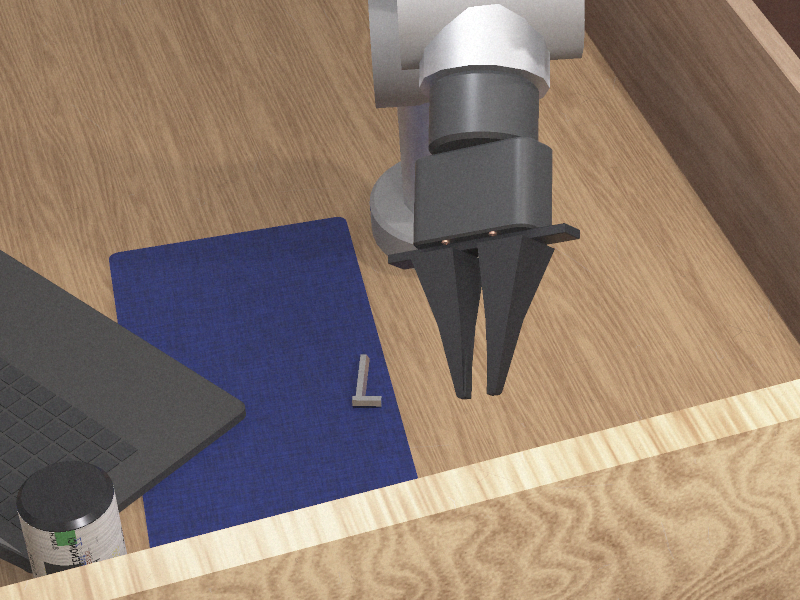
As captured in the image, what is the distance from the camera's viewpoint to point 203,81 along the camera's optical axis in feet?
6.748

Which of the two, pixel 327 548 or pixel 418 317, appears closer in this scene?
pixel 327 548

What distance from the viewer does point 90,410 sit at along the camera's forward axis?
1.705 metres

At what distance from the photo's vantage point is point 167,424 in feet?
5.540

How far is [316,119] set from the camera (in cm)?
200.2

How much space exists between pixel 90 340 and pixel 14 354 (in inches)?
2.40

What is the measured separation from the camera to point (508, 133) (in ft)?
4.259

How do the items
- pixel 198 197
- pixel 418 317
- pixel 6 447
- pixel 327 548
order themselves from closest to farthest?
pixel 327 548, pixel 6 447, pixel 418 317, pixel 198 197

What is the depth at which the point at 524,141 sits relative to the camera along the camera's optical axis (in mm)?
1291

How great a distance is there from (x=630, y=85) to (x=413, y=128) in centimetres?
44.1

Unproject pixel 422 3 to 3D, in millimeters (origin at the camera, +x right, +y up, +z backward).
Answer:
(13, 176, -1308)

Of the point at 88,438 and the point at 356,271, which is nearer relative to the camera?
the point at 88,438

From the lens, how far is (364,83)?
2.040m

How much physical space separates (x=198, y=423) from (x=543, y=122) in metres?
0.479

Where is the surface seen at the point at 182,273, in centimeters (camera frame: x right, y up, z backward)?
(-18.2, 2.2, -184.3)

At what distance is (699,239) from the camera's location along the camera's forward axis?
1.843 metres

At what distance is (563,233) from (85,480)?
41.3 centimetres
